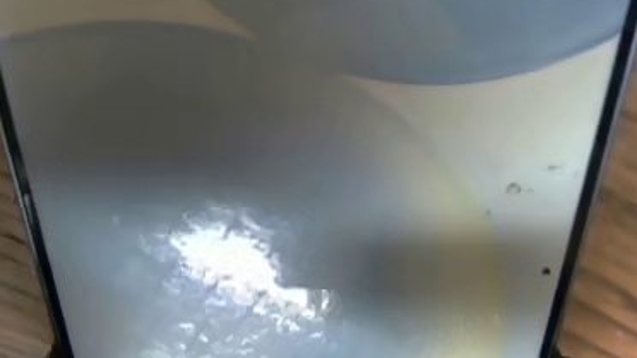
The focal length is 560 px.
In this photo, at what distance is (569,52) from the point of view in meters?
0.063

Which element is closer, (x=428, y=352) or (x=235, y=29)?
(x=235, y=29)

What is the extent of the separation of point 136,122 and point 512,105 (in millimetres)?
44

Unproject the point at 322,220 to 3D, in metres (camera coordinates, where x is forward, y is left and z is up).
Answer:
(0.072, -0.001, -0.005)

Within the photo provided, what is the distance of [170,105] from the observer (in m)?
0.065

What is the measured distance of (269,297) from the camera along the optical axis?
0.254ft

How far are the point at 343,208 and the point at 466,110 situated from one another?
1.9cm

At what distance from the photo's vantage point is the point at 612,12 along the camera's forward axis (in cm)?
6.1

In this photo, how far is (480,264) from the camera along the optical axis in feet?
0.248

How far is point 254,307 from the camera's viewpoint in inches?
3.09

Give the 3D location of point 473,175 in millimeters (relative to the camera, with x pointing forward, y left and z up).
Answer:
(69, -19, 0)

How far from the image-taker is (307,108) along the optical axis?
2.57 inches

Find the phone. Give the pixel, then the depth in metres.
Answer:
[300, 187], 0.070 metres

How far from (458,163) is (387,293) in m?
0.021

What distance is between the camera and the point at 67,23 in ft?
0.199
